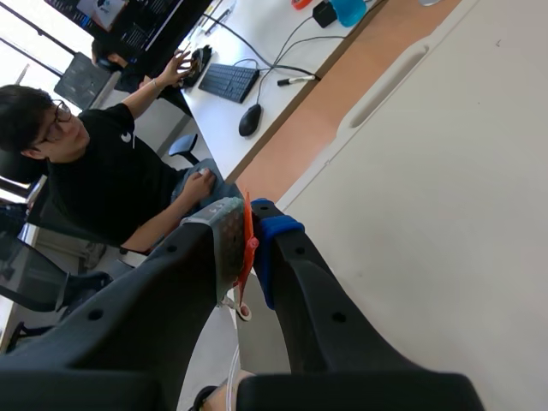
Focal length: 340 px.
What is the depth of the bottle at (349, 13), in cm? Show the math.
Real size ≈ 6.4 cm
Endpoints: (336, 13), (364, 13)
Apparent size = 364 - 336 = 28 px
Distance = focal length · real size / apparent size = 340 · 6.4 / 28 = 77.7 cm
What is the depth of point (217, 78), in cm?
121.4
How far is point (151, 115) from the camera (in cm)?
311.0
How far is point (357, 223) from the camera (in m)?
0.291
